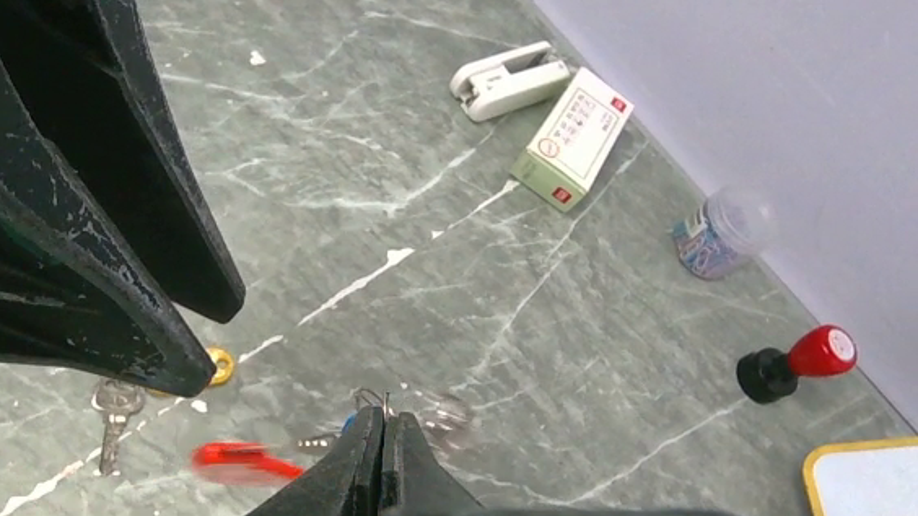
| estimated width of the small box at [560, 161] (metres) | 0.05 |
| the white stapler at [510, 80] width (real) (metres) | 0.04 |
